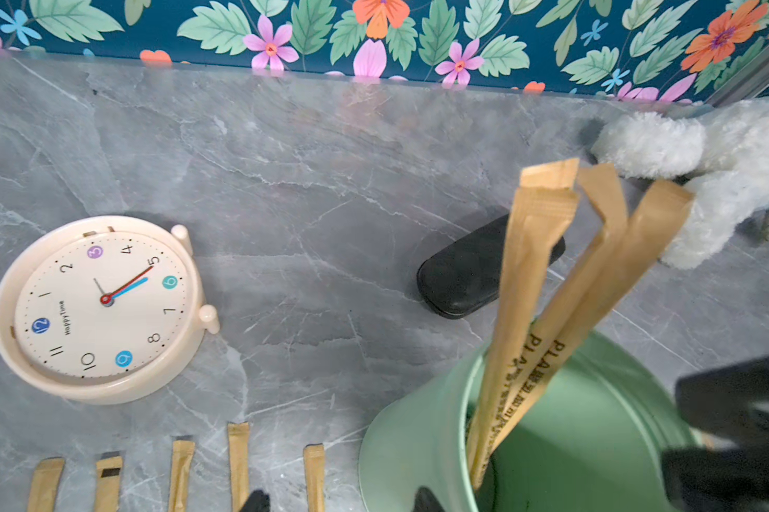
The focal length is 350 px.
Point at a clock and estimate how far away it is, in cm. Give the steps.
Location: (103, 314)
Edge pixels: (68, 223), (132, 400)
Span in pixels = √((132 − 68)² + (400 − 223)²) = 188 px
Physical span ≈ 12.9 cm
Depth = focal length × physical span / span in pixels = 350 × 12.9 / 188 = 24.0 cm
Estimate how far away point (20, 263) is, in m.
0.23
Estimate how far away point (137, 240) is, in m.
0.26
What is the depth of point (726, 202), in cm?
35.8
